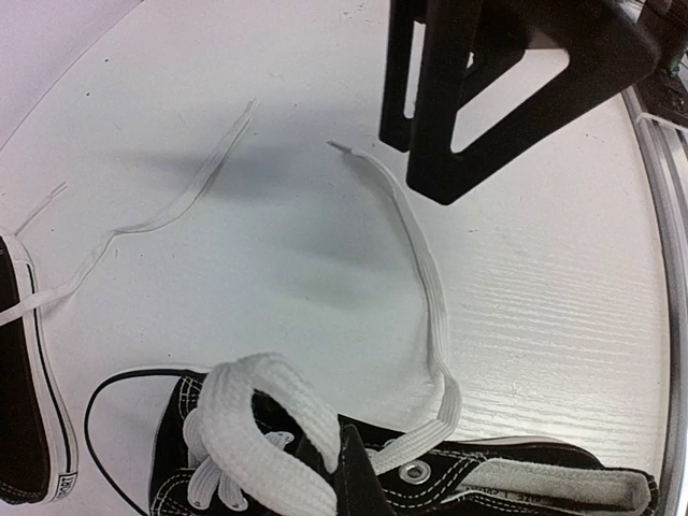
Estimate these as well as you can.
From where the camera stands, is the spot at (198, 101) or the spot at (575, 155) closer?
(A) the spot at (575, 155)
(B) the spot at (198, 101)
A
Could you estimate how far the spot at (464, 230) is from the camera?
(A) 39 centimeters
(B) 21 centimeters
B
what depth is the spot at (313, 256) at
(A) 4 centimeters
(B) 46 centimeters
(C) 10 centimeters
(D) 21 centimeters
D
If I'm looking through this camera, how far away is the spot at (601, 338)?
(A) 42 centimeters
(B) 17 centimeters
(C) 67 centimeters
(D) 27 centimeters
B
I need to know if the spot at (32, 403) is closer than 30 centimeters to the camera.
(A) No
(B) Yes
B
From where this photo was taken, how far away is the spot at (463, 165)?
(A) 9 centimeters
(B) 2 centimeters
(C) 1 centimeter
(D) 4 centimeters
A
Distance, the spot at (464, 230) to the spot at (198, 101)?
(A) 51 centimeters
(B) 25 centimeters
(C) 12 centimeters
B
